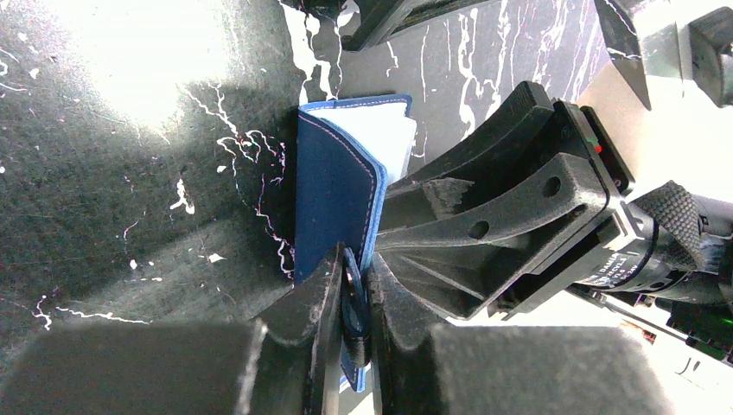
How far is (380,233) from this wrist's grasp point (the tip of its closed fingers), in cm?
3.5

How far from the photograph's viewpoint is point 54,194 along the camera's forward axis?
118mm

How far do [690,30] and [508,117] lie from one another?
67 mm

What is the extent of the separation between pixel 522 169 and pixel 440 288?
0.07 metres

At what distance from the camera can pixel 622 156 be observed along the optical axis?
0.14 metres

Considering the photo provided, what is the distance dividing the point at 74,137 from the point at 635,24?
182 millimetres

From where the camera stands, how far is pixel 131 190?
13.4 cm

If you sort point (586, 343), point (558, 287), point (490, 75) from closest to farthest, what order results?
point (586, 343) < point (558, 287) < point (490, 75)

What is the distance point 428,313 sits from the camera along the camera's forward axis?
0.09m

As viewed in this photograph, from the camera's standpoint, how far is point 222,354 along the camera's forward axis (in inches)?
1.26

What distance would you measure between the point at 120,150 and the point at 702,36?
0.602ft

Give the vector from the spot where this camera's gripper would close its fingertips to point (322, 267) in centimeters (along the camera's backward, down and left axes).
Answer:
(2.8, 0.1, 1.0)

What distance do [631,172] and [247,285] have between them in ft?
0.58

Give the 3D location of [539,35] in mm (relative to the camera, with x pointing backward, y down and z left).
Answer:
(-327, -156, -159)

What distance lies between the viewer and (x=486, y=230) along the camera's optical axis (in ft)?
0.51

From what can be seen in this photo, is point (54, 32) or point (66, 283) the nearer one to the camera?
point (54, 32)

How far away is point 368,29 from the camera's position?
0.14 metres

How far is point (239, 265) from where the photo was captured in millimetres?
184

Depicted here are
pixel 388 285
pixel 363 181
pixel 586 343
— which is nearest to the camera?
pixel 586 343

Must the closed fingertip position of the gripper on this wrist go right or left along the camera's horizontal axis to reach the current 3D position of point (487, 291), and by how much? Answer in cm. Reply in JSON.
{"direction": "right", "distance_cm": 6.4}

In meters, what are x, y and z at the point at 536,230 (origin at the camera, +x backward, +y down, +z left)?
(-0.150, 0.008, -0.071)

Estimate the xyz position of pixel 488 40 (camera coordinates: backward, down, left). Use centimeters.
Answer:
(-27.0, -12.4, -9.4)

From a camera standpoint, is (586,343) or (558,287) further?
(558,287)

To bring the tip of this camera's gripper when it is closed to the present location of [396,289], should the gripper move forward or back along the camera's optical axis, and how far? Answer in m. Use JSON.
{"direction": "back", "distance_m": 0.048}

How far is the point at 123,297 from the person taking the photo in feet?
0.48

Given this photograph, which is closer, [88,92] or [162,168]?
[88,92]

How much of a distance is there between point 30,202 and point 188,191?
0.05 metres
